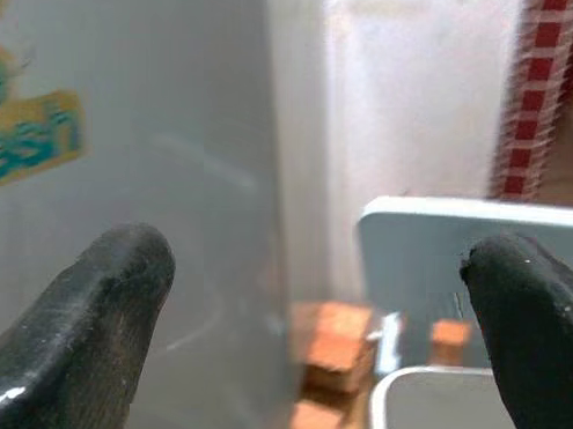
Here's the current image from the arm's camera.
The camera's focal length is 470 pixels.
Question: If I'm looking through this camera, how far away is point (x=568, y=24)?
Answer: About 26.4 inches.

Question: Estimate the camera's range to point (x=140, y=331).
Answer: About 3.3 inches.

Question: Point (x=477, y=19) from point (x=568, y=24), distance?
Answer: About 4.9 inches.

